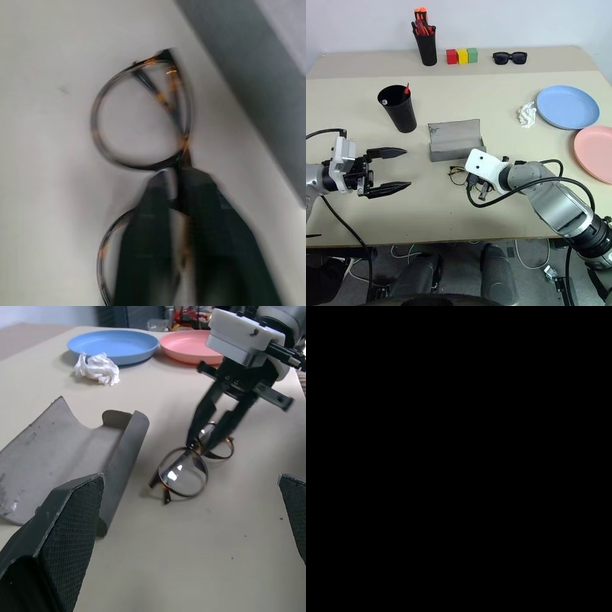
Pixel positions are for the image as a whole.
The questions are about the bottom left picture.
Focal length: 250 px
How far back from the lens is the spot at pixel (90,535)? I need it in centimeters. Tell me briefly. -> Estimated at 8.7 cm.
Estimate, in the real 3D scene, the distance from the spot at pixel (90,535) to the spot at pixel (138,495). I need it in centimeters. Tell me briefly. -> Looks like 14.5 cm.
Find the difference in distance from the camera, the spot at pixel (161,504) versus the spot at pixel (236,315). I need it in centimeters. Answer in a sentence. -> The spot at pixel (161,504) is farther by 4.7 cm.
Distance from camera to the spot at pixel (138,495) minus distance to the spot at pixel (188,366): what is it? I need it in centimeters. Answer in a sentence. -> I'd say -25.8 cm.
